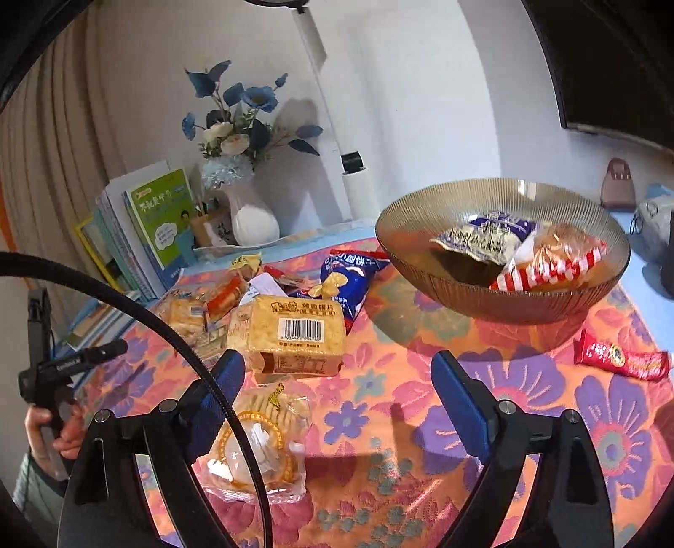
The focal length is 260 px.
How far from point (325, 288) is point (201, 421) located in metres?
0.20

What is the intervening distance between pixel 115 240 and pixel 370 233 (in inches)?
22.50

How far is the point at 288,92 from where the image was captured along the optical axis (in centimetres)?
39.1

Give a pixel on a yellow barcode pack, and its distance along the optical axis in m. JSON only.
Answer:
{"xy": [290, 333], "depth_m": 0.194}

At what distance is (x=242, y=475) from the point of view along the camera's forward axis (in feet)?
0.37

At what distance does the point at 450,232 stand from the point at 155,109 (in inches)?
29.80

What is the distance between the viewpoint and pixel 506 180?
11.19 inches

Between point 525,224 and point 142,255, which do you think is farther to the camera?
point 142,255

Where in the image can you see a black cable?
(215,392)

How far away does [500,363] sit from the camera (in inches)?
6.21

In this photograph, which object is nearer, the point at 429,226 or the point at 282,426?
the point at 282,426

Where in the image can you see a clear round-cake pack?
(257, 447)

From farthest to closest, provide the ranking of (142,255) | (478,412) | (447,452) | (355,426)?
(142,255) → (355,426) → (447,452) → (478,412)

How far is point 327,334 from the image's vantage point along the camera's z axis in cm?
19.9

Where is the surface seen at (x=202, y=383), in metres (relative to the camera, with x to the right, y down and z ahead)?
(-0.047, 0.036, 0.078)

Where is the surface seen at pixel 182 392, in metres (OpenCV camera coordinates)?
(-0.167, 0.121, 0.231)

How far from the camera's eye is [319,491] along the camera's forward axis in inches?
4.90

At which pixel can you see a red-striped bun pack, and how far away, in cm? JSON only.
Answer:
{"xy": [552, 261], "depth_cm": 15.2}

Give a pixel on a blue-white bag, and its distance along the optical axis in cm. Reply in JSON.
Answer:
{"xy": [484, 236], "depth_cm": 22.8}

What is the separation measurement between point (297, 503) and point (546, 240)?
270 millimetres

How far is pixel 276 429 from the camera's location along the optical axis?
0.13 metres

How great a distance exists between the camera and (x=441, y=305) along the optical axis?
0.773 feet

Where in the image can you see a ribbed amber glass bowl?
(421, 269)
